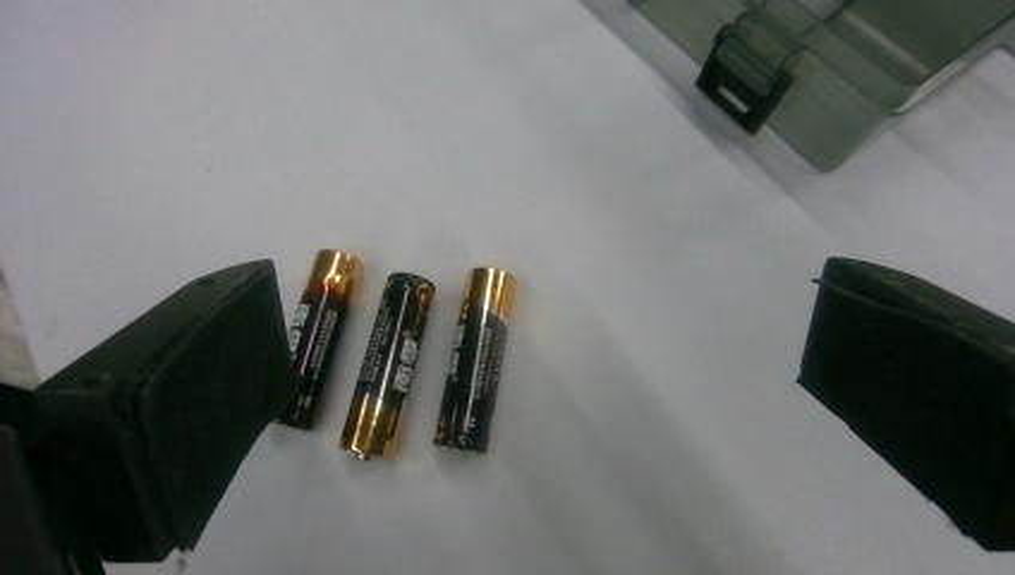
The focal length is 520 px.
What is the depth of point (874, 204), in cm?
16.3
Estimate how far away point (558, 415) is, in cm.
14.1
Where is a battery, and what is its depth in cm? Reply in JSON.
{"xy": [367, 439], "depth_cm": 12.8}
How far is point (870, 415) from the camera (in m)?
0.076
